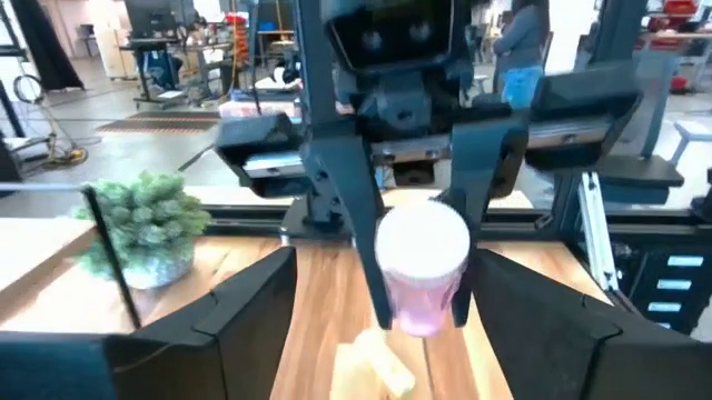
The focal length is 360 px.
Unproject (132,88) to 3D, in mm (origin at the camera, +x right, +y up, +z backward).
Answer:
(-3508, 1788, -5556)

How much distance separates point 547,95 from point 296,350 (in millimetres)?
324

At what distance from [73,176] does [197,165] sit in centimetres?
97.3

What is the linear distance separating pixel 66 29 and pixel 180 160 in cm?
348.9

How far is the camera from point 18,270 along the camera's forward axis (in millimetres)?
253

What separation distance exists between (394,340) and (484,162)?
0.918 feet

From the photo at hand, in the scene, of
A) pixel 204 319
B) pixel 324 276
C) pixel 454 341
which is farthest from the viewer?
pixel 324 276

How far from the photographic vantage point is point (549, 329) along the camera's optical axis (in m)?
0.072

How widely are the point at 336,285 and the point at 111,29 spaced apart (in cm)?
631.2

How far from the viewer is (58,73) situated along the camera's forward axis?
435.0 cm

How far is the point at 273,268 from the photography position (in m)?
0.088

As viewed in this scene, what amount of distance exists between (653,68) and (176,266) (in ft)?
7.450

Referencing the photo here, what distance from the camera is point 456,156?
15.0 centimetres

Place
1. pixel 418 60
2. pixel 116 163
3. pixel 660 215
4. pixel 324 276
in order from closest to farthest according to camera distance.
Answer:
pixel 418 60
pixel 324 276
pixel 660 215
pixel 116 163

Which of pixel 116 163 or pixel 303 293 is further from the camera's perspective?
pixel 116 163

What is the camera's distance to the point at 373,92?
147 mm

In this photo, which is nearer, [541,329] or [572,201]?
[541,329]

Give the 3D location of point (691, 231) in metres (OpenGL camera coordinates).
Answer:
(0.477, -0.041, -0.511)

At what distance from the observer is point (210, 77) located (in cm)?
547.4

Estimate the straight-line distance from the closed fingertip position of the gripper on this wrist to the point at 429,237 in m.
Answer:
0.018

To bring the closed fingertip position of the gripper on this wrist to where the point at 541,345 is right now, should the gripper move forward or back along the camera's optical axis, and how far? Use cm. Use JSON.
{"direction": "back", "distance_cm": 3.5}

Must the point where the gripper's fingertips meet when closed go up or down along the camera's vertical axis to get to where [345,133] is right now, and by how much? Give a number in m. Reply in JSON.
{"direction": "up", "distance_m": 0.048}

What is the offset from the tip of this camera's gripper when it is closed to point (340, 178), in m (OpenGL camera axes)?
(-0.017, 0.029, -0.041)

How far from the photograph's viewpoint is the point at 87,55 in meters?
5.130

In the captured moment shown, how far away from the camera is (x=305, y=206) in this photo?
0.592 metres

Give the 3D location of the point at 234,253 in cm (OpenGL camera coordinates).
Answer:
(-18.1, -7.4, -52.4)

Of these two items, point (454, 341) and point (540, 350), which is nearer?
point (540, 350)
